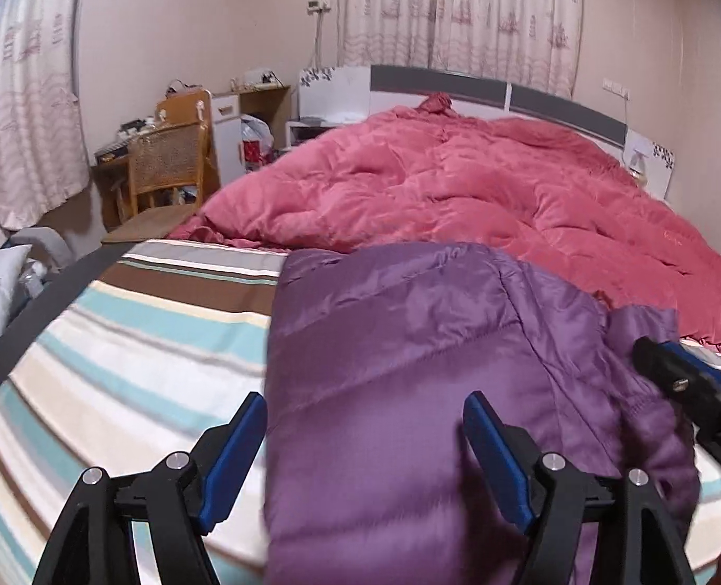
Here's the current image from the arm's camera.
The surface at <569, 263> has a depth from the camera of 500 mm.
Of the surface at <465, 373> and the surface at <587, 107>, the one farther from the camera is the surface at <587, 107>.
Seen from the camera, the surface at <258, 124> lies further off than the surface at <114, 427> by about 1708 mm.
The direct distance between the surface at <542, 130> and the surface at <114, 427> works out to 2156 mm.
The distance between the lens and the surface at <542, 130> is 1517 mm.
